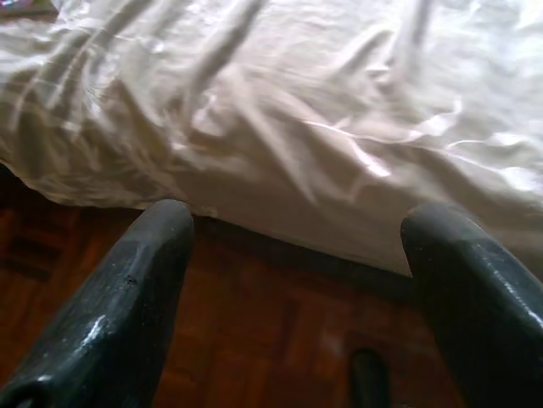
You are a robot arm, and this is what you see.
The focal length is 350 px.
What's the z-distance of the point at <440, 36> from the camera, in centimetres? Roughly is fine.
35 centimetres

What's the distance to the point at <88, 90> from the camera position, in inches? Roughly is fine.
14 inches

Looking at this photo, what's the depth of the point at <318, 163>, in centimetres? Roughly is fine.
33 centimetres

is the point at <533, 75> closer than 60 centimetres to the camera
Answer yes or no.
Yes

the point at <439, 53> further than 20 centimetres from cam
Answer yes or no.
Yes

